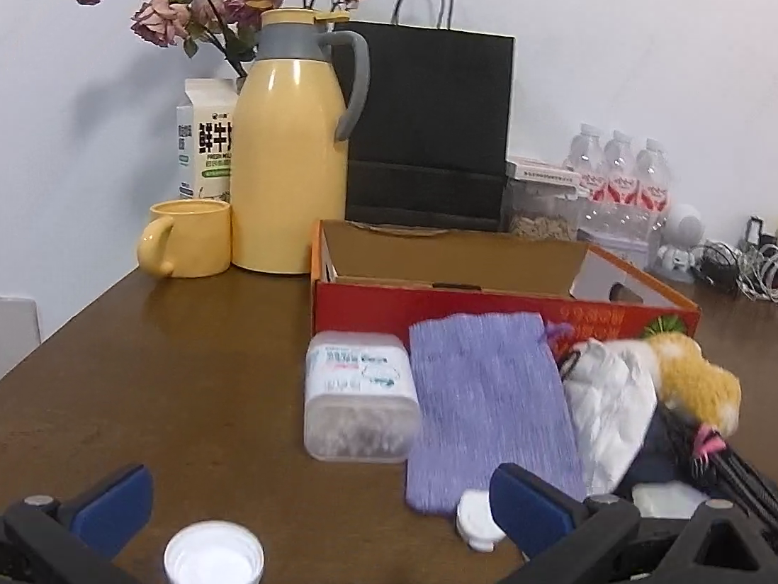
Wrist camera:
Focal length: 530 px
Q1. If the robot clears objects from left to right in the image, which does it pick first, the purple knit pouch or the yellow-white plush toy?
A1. the purple knit pouch

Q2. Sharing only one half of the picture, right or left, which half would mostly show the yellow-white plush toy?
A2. right

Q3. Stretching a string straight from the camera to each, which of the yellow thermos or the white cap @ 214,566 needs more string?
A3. the yellow thermos

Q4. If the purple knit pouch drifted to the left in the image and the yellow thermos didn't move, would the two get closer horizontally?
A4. yes

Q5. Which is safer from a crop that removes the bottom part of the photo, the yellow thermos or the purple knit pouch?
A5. the yellow thermos

